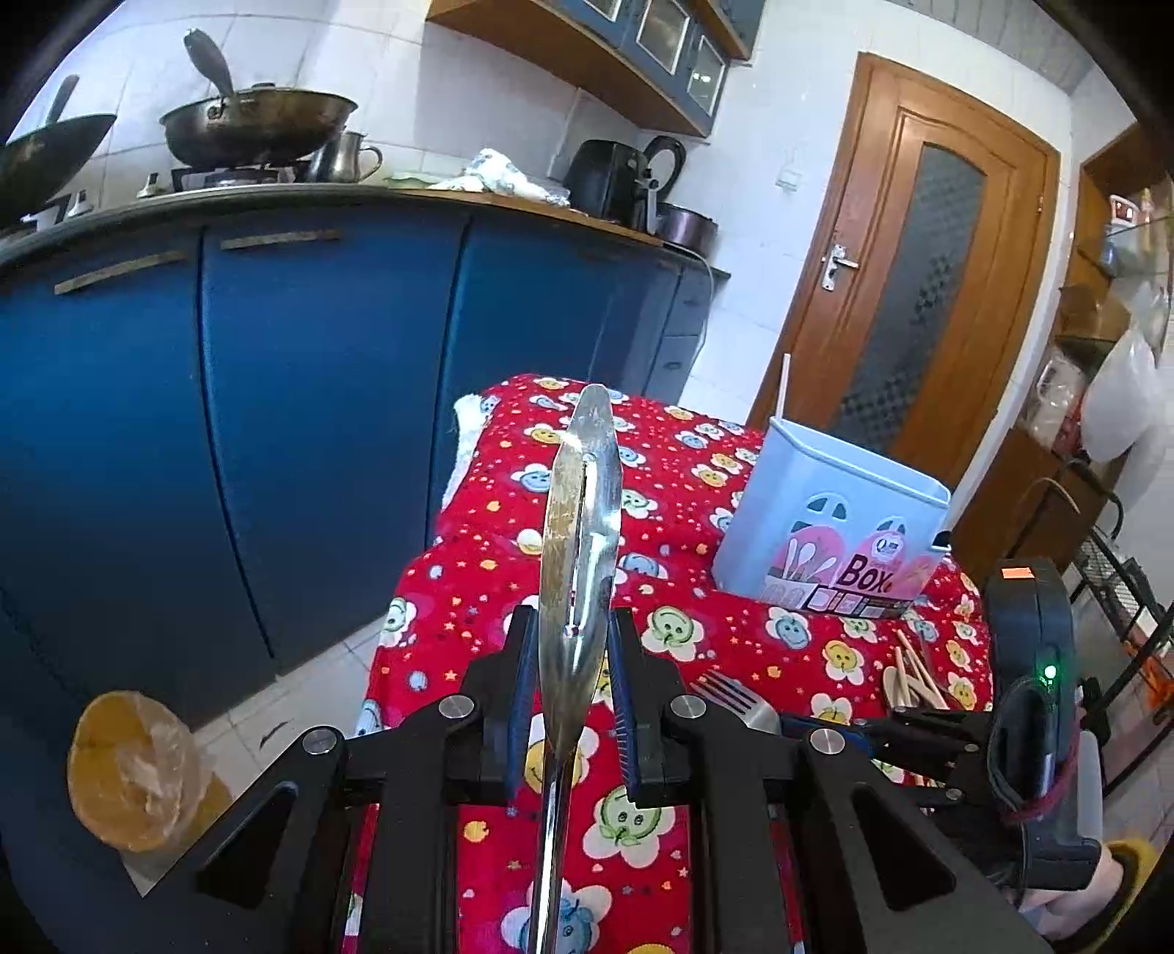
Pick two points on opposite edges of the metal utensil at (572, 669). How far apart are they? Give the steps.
Real size ≈ 1.5 cm
Edges: (538, 666), (599, 672)
Size in pixels = √((599 - 538)² + (672 - 666)²) = 61 px
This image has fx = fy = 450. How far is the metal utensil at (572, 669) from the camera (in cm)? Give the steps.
Distance = focal length × real size / size in pixels = 450 × 1.5 / 61 = 11.1 cm
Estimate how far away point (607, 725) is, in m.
0.188
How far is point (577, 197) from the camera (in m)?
1.090
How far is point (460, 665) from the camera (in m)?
0.194
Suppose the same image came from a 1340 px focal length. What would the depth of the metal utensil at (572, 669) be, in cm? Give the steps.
Distance = focal length × real size / size in pixels = 1340 × 1.5 / 61 = 33.0 cm
